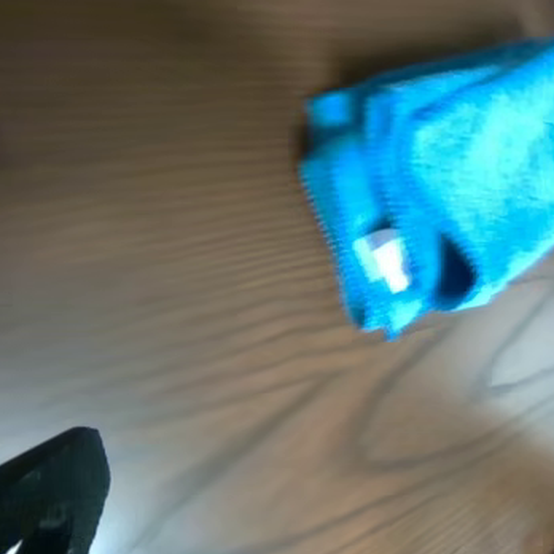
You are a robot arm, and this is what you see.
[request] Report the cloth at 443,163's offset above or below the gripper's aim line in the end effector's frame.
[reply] Up 0.021 m.
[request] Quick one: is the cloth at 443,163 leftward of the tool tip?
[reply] No.
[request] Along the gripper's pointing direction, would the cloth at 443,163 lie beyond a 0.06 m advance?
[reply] Yes.
